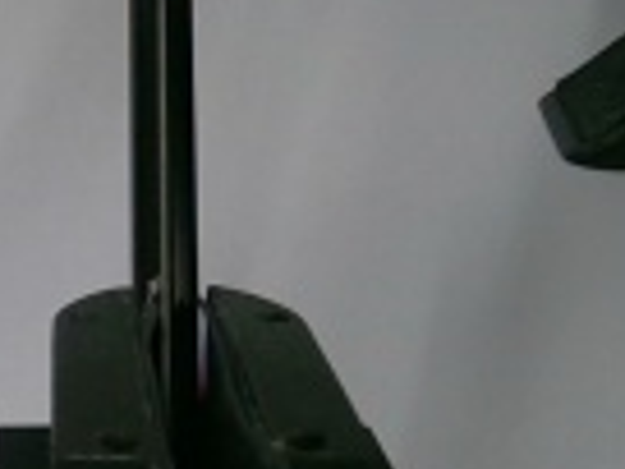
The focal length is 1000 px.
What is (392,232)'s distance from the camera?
0.789 feet

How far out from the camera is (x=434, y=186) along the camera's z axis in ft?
0.82

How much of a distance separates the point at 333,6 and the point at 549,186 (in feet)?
0.22

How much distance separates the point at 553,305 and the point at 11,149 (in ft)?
0.42

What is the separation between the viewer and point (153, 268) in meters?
0.09

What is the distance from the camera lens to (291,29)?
25.7 centimetres

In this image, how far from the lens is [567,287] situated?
248mm

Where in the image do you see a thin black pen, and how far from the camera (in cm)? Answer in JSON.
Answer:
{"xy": [153, 43], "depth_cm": 9.5}

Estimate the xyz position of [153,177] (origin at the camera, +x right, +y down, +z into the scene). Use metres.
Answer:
(-0.015, -0.005, 0.092)

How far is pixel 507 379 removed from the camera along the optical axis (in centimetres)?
23.3

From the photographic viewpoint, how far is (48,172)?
0.22 metres

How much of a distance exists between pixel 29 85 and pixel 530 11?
0.13 metres

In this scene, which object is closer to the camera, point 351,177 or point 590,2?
point 351,177

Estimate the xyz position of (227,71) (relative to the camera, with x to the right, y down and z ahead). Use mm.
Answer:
(-21, -39, 246)

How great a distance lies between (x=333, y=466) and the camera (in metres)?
0.07

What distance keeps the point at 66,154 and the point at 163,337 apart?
14.4 cm
